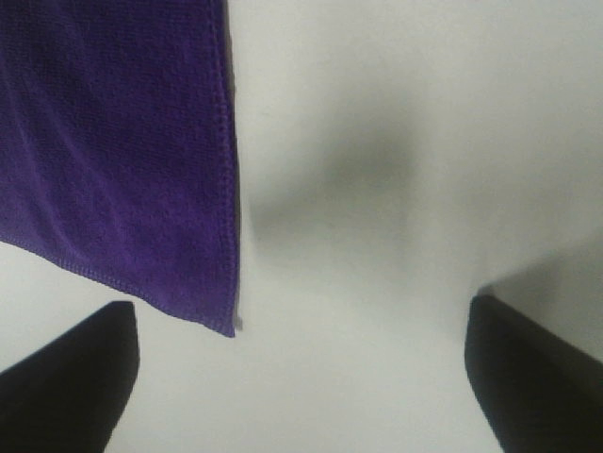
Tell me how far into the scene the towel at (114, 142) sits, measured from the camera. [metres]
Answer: 0.152
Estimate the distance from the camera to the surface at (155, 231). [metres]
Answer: 0.164
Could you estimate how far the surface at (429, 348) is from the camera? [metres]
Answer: 0.137
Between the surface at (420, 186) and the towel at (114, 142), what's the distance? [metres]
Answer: 0.098
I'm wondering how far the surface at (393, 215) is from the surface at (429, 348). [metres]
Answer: 0.043
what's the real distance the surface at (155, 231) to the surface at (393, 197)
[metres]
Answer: 0.087
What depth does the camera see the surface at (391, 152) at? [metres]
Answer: 0.115
